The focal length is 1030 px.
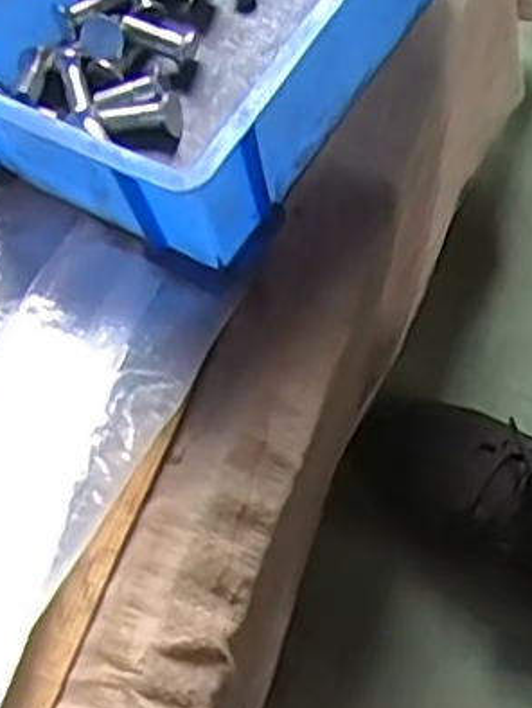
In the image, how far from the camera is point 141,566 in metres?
0.381

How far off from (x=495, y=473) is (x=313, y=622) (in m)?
0.147

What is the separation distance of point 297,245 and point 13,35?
0.533ft

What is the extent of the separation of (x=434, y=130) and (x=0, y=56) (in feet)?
0.703

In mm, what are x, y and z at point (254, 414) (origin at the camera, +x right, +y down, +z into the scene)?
(-5, 24, 412)

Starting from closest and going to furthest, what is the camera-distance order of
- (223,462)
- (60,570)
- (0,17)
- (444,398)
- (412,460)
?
(60,570)
(223,462)
(0,17)
(412,460)
(444,398)

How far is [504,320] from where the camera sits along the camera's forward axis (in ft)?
2.420

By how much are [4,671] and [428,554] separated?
354mm

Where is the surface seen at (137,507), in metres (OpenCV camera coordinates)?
(-0.048, 0.057, 0.388)

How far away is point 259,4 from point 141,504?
0.809 ft

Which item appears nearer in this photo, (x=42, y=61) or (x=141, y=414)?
(x=141, y=414)

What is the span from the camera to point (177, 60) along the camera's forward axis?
462 mm

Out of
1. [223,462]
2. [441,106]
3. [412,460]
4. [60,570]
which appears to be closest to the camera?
[60,570]

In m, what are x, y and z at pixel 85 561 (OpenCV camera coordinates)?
(-0.065, 0.075, 0.378)

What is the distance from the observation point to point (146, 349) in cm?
38.9

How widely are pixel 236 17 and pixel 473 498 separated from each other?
32.4cm

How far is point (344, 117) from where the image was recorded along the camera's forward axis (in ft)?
1.468

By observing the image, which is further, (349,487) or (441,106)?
(349,487)

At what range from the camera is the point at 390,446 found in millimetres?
647

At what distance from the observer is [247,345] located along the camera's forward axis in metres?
0.411

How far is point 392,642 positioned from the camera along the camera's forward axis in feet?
2.130

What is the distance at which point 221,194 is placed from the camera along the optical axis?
38.1 centimetres

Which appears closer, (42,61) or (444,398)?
(42,61)
